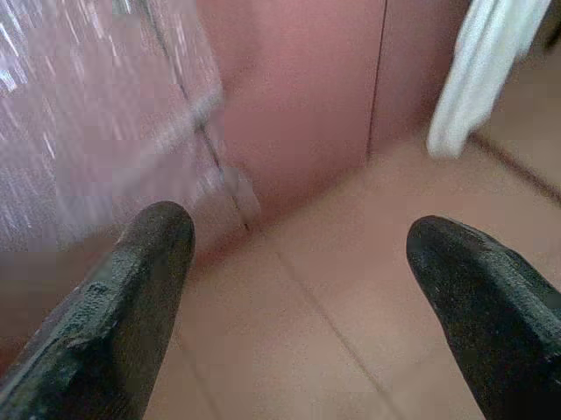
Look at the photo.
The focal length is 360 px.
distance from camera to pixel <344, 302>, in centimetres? 78.7 centimetres
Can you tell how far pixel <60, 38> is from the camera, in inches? 11.5 inches
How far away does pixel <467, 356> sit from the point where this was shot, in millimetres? 77 millimetres
